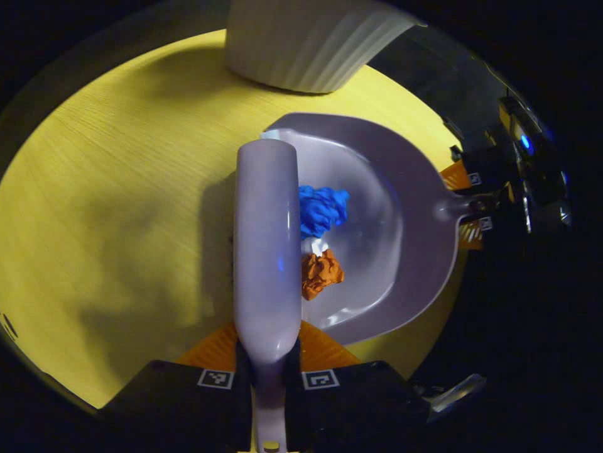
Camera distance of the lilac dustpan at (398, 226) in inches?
7.9 inches
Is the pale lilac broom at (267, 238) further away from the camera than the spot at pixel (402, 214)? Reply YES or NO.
NO
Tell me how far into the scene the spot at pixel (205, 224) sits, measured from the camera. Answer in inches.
5.9 inches
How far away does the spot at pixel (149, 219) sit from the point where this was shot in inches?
5.1 inches
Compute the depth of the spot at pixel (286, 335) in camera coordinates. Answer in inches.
3.7 inches
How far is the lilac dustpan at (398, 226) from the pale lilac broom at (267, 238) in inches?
6.1 inches
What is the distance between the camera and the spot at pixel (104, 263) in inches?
4.2 inches
